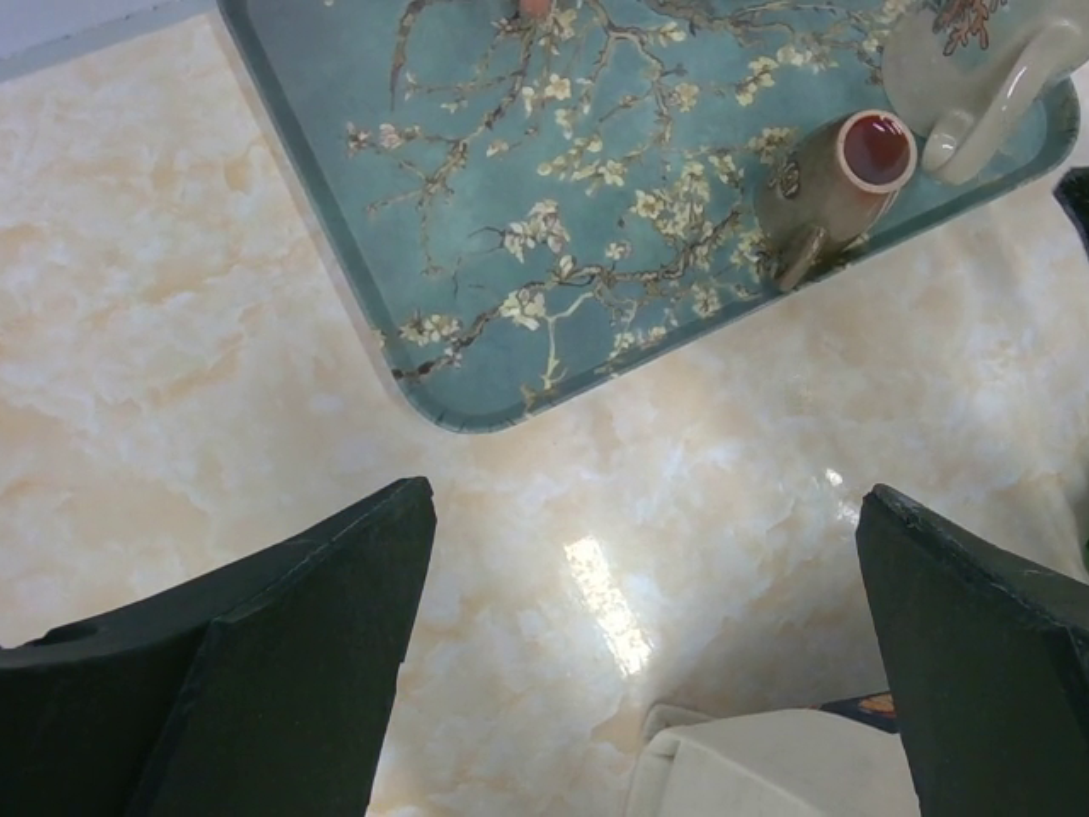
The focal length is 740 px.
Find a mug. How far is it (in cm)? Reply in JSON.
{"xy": [839, 177], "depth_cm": 35.4}
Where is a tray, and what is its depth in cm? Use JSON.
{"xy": [528, 157], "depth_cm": 41.6}
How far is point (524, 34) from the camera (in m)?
0.420
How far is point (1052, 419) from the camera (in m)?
0.459
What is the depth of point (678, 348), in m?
0.426
